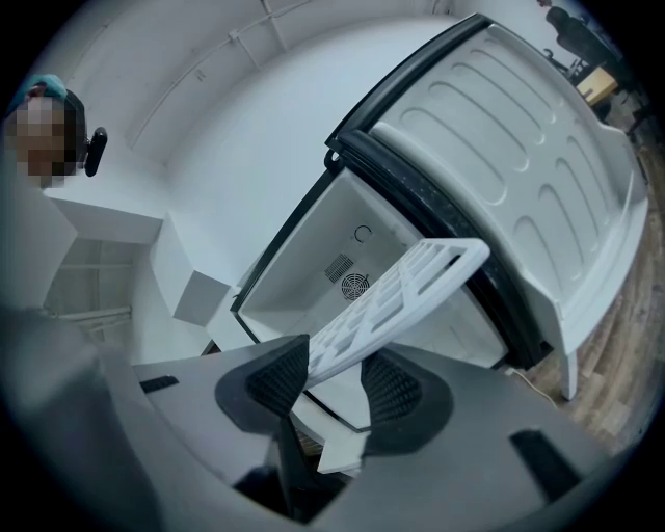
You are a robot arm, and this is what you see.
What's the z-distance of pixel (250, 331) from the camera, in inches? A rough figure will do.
12 inches or so.
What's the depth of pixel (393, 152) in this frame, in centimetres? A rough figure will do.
14 centimetres, roughly.
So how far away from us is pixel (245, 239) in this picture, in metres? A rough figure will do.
It's 0.74 metres away.
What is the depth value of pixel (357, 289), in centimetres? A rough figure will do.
Its depth is about 43 centimetres.
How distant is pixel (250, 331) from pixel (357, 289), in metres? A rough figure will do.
Around 0.29 metres.
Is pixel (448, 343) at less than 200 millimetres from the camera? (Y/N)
N.
